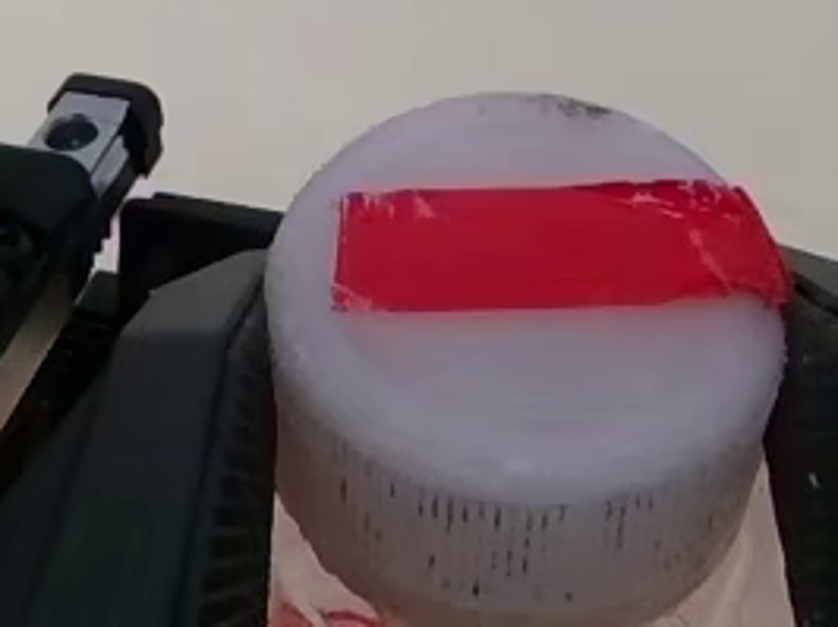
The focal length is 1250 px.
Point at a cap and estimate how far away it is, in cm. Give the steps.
Location: (527, 316)
Opposite edges: (275, 373), (779, 373)
Apparent size = 779 − 275 = 504 px
Real size ≈ 3.5 cm
Depth = focal length × real size ÷ apparent size = 1250 × 3.5 ÷ 504 = 8.7 cm
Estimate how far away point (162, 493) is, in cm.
6.7
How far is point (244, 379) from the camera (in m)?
0.080
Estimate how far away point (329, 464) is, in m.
0.086
